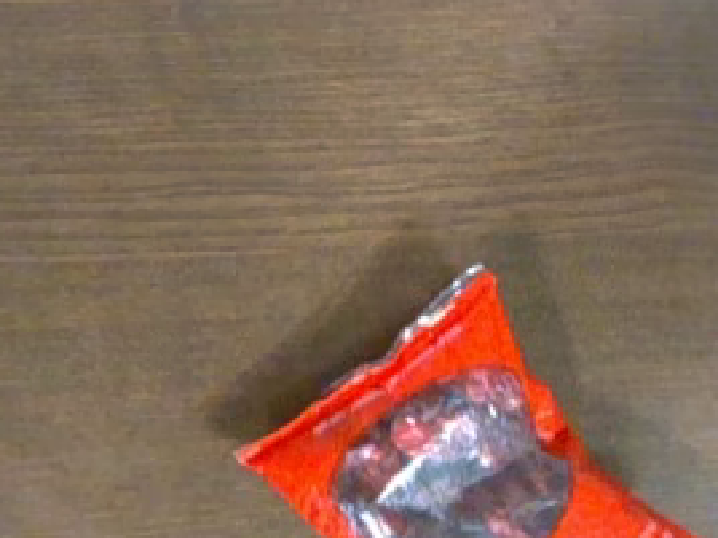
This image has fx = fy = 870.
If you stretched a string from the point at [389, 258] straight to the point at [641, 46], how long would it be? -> 0.137 meters
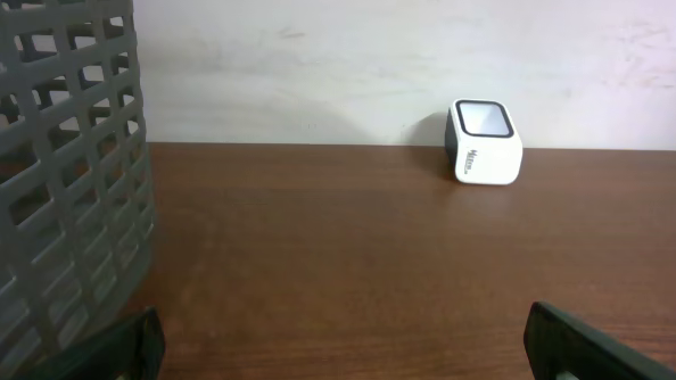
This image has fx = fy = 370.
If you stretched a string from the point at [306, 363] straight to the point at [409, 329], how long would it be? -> 0.088 meters
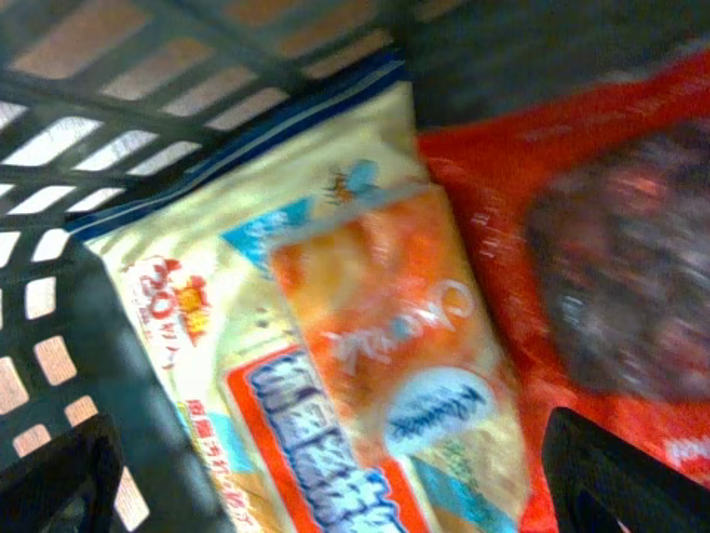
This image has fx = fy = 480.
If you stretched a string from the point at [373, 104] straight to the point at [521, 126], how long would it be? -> 0.043 meters
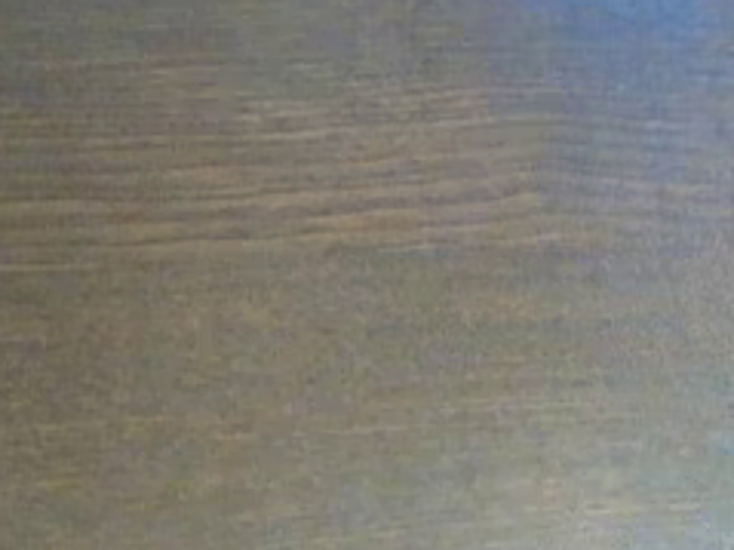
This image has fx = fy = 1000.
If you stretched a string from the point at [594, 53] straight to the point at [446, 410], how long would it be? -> 0.140 meters
